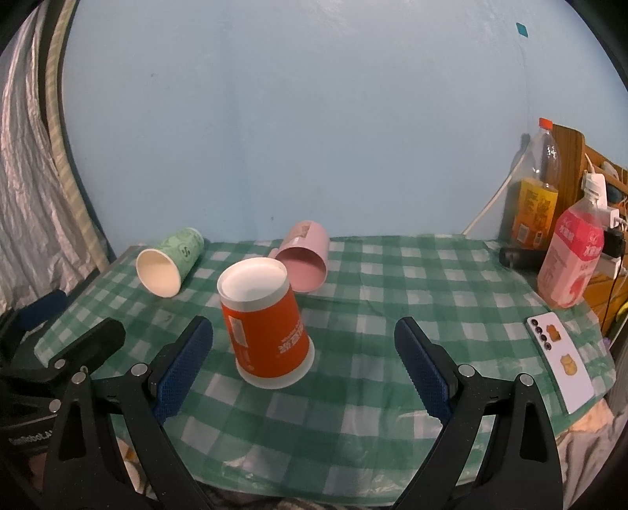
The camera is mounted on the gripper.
Given point (343, 291) and point (346, 377), the farther one from the lens is point (343, 291).
The actual distance between point (273, 433) and point (474, 301) is close to 29.5 centimeters.
The distance between the lens and point (273, 433) is 16.8 centimeters.
Point (474, 301) is at a depth of 27.0 centimeters.
Point (404, 279) has a depth from the camera of 33.4 centimeters.
The real-world distance between point (404, 279) and point (346, 377) is approximately 17.9 centimeters.
The photo places point (283, 208) at a depth of 43.6 centimeters.
